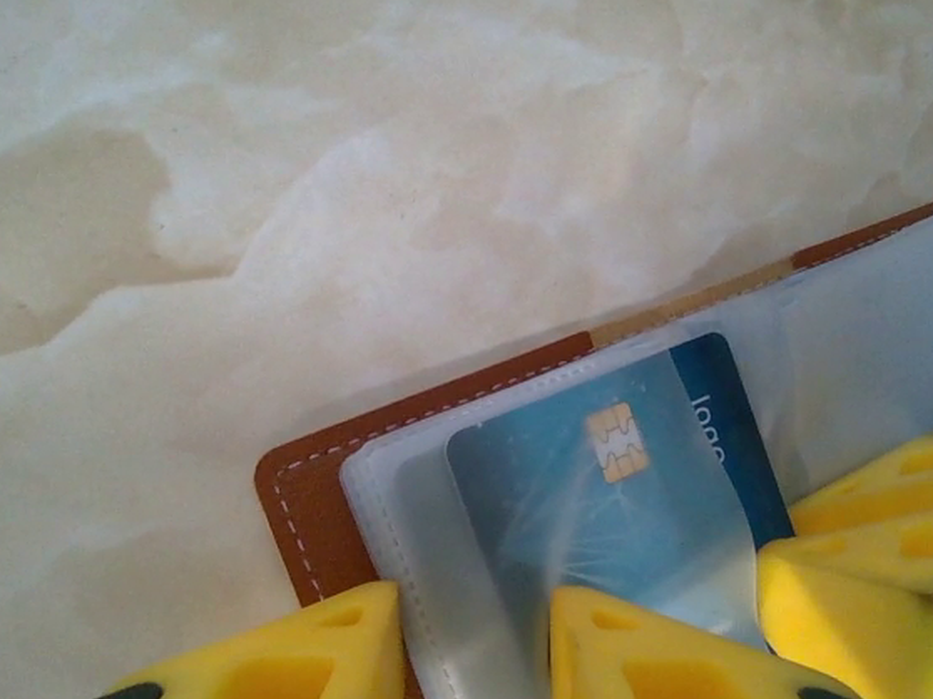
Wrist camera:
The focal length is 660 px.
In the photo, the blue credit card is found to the right of the gripper.
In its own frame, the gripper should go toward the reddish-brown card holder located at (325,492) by 2 cm to the left and 1 cm up.
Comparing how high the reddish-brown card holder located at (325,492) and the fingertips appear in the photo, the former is higher.
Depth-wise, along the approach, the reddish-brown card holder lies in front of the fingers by 1 cm.
